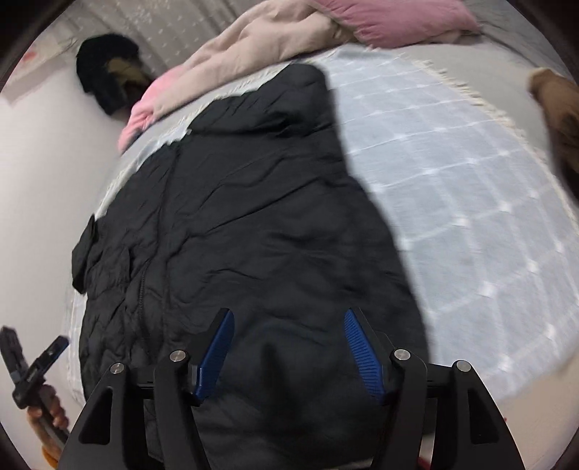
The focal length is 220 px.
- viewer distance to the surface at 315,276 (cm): 20
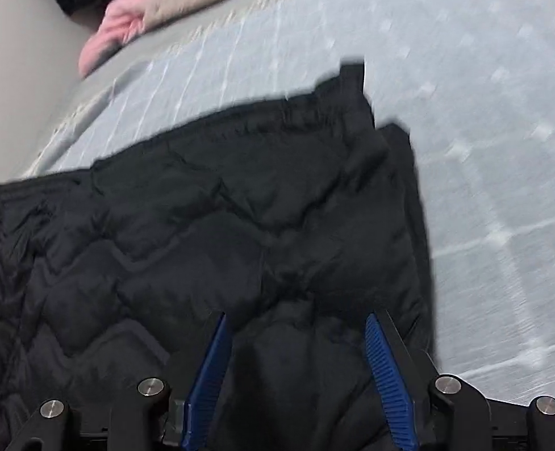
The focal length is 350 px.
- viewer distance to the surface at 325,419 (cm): 13
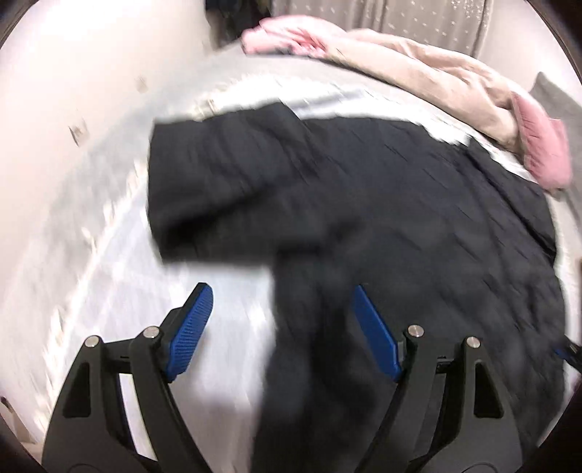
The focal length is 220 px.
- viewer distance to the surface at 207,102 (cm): 35
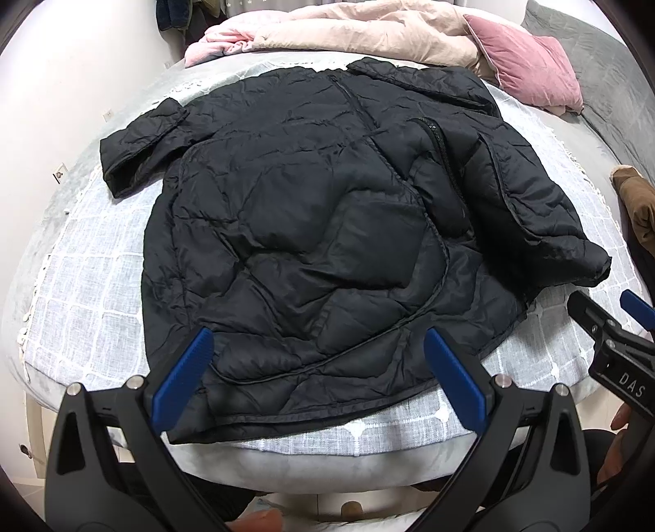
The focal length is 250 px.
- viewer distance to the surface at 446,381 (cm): 8
